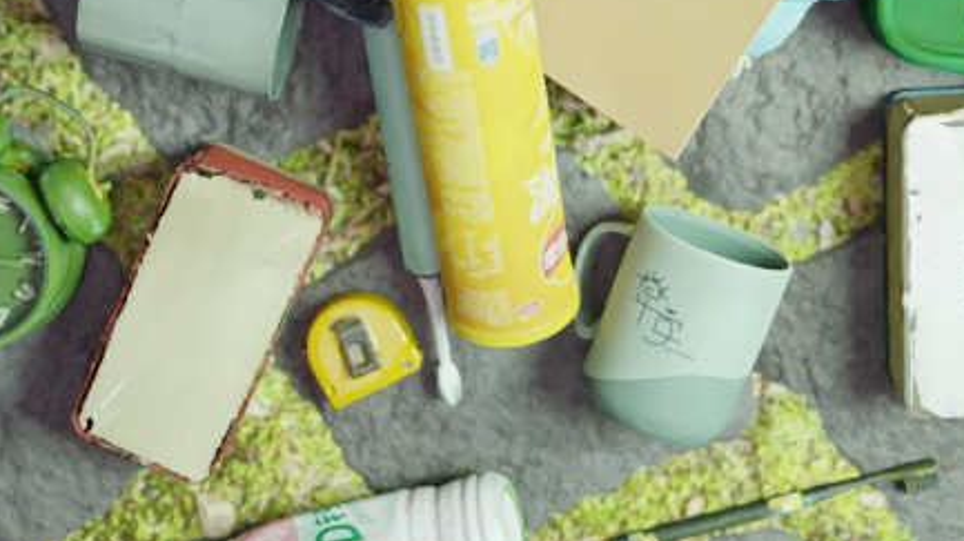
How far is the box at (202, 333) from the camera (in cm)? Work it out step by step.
Edge pixels: (267, 165), (137, 461)
True size across the view ≈ 17.2 cm
Size in pixels = √((267 − 137)² + (461 − 165)²) = 323 px
Focal length ≈ 2040 px
Depth = focal length × true size / size in pixels = 2040 × 17.2 / 323 = 108.6 cm
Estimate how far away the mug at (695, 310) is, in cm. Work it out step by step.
Edge pixels: (678, 208), (678, 446)
True size across the view ≈ 12.6 cm
Size in pixels = 446 − 208 = 238 px
Depth = focal length × true size / size in pixels = 2040 × 12.6 / 238 = 108.0 cm
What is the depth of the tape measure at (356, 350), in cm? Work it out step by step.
Edge pixels: (310, 370), (407, 322)
True size across the view ≈ 5.9 cm
Size in pixels = √((407 − 310)² + (370 − 322)²) = 108 px
Depth = focal length × true size / size in pixels = 2040 × 5.9 / 108 = 111.4 cm
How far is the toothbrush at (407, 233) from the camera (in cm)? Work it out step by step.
Edge pixels: (378, 24), (446, 402)
True size across the view ≈ 20.5 cm
Size in pixels = √((446 − 378)² + (402 − 24)²) = 384 px
Depth = focal length × true size / size in pixels = 2040 × 20.5 / 384 = 108.9 cm
